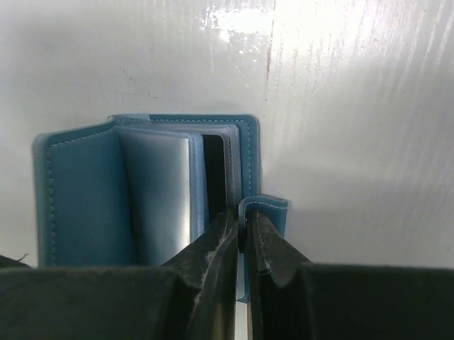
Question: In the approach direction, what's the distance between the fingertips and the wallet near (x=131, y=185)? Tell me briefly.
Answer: 18 millimeters more.

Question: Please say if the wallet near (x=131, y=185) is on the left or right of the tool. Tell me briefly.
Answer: Left.

